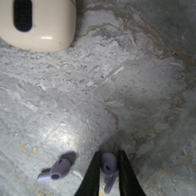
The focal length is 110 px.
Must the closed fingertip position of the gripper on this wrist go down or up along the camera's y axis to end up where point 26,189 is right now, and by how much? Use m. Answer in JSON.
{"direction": "down", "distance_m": 0.032}

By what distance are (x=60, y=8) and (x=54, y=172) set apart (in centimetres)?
10.7

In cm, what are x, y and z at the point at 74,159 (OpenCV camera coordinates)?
(-2.1, 5.2, 10.3)

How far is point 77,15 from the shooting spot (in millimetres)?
88

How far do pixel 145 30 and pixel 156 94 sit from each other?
0.049 meters

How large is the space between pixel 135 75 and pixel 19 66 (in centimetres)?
9.7

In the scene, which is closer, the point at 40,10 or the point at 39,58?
the point at 40,10

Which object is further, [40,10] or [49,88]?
[49,88]

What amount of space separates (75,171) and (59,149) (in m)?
0.024

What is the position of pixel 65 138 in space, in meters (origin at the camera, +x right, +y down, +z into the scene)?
(-0.028, 0.033, 0.101)

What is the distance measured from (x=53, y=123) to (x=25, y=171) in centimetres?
5.0

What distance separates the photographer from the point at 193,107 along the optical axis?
84 millimetres

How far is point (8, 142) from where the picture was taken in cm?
10.9

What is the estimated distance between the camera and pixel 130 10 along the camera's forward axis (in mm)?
82

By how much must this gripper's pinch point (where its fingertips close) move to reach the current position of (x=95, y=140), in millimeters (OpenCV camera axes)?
(-12, -13, 3)

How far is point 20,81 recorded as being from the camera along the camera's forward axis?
101 mm

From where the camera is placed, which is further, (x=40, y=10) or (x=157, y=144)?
(x=157, y=144)

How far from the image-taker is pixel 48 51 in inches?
3.20

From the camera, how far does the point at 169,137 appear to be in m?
0.089

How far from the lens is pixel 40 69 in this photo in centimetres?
9.7

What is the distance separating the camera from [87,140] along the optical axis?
0.325ft

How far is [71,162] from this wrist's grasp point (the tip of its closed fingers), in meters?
0.034

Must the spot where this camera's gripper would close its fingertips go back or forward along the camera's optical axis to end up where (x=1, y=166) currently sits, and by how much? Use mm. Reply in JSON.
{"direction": "forward", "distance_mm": 17}

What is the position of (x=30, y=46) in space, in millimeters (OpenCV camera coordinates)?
(-45, -32, 78)
